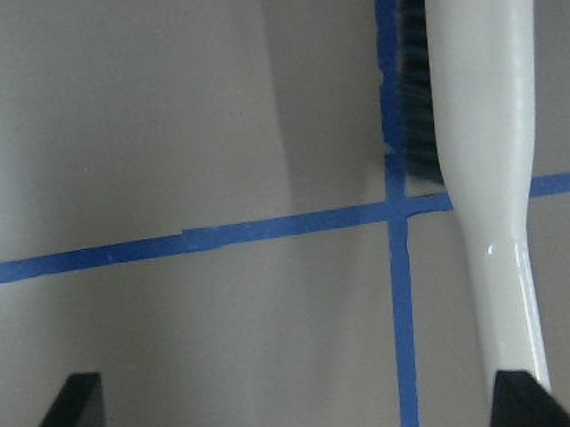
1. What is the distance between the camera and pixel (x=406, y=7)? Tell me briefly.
28.6 cm from the camera.
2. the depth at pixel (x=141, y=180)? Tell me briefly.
The depth is 29.1 cm.
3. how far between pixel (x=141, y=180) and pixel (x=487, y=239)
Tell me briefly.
Estimated: 15.0 cm.
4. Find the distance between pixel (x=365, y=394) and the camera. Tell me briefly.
I'd estimate 33.5 cm.
